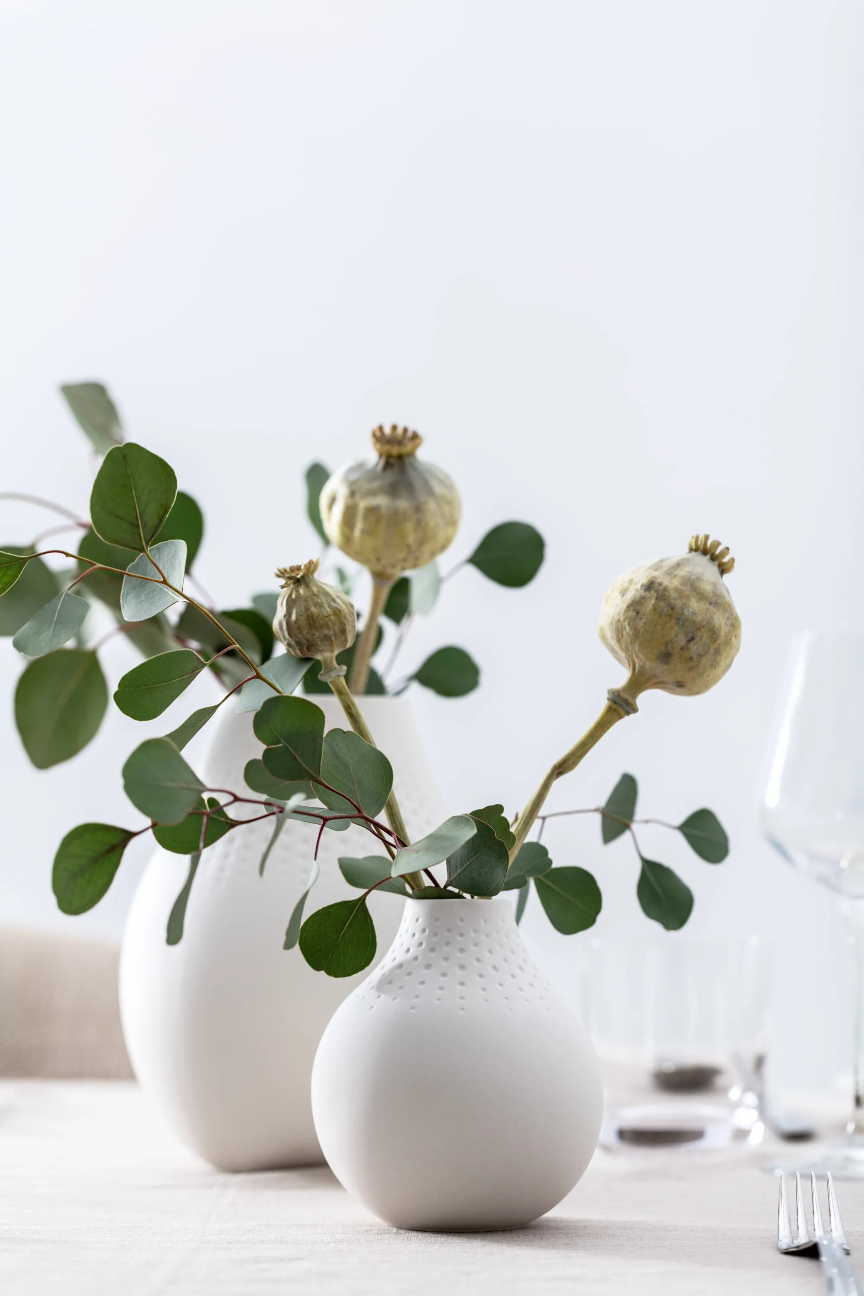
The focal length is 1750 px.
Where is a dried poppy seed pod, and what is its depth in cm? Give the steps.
Pixel: (672, 623)
Edges: (627, 713), (716, 540)
Size in pixels = √((716 - 627)² + (713 - 540)²) = 195 px
True size ≈ 7.2 cm
Depth = focal length · true size / size in pixels = 1750 · 7.2 / 195 = 64.6 cm
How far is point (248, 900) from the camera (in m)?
0.757
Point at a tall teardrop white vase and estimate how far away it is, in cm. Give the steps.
Pixel: (240, 968)
Edges: (189, 1143), (338, 704)
Size in pixels = √((338 - 189)² + (1143 - 704)²) = 464 px
True size ≈ 20.0 cm
Depth = focal length · true size / size in pixels = 1750 · 20.0 / 464 = 75.4 cm
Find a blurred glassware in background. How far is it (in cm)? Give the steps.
Pixel: (678, 1038)
Edges: (659, 940), (698, 1145)
Size in pixels = √((698 - 659)² + (1145 - 940)²) = 209 px
True size ≈ 10.4 cm
Depth = focal length · true size / size in pixels = 1750 · 10.4 / 209 = 87.1 cm
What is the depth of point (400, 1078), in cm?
62.7
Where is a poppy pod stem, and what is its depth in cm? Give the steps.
Pixel: (367, 736)
Edges: (328, 659), (419, 887)
Size in pixels = √((419 - 328)² + (887 - 659)²) = 245 px
True size ≈ 9.5 cm
Depth = focal length · true size / size in pixels = 1750 · 9.5 / 245 = 67.9 cm
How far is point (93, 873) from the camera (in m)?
0.641
